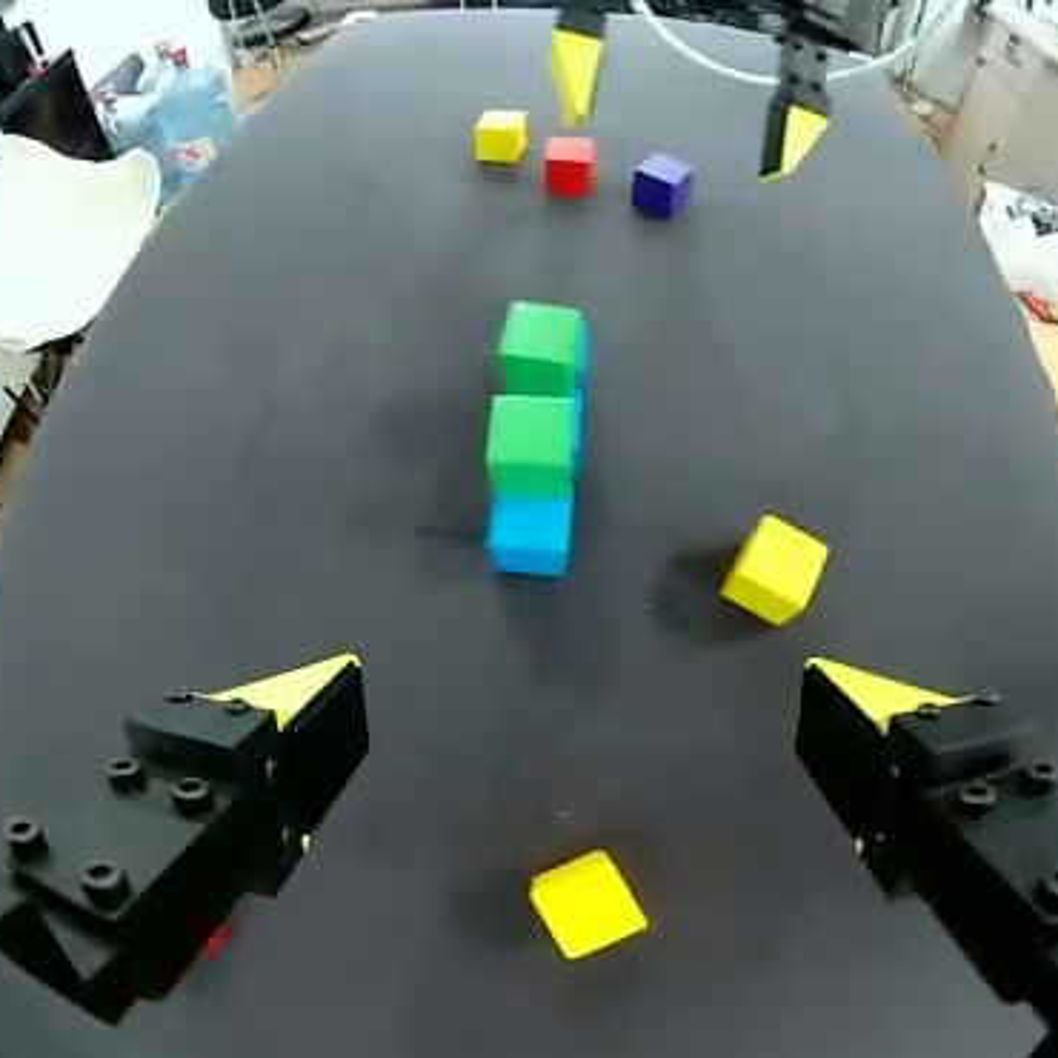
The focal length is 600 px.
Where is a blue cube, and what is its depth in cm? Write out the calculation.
Pixel: (530, 527)
Opposite edges: (487, 536), (570, 536)
Size in the image = 570 - 487 = 83 px
Actual size ≈ 3.2 cm
Distance = focal length * actual size / size in the image = 600 * 3.2 / 83 = 23.1 cm
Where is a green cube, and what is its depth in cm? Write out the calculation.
Pixel: (530, 461)
Opposite edges: (530, 396), (530, 496)
Size in the image = 496 - 396 = 100 px
Actual size ≈ 3.8 cm
Distance = focal length * actual size / size in the image = 600 * 3.8 / 100 = 22.8 cm
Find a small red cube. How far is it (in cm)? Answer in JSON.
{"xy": [567, 155], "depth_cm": 36.6}
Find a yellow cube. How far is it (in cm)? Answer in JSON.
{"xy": [587, 905], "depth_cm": 16.2}
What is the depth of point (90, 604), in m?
0.226
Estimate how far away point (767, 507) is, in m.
0.276
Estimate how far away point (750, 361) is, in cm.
32.1
